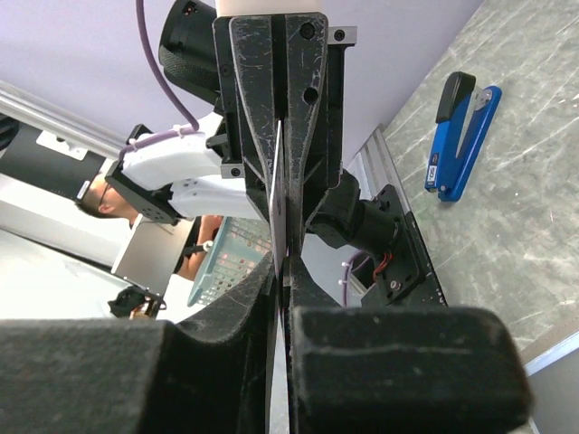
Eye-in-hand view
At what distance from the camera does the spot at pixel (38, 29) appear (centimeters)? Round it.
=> 62cm
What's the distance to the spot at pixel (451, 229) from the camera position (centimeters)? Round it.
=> 41cm
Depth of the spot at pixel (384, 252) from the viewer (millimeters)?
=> 479mm
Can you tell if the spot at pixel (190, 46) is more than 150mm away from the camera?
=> Yep
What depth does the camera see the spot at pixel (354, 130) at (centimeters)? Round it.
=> 72cm
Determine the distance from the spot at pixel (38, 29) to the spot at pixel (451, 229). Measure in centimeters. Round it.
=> 75cm
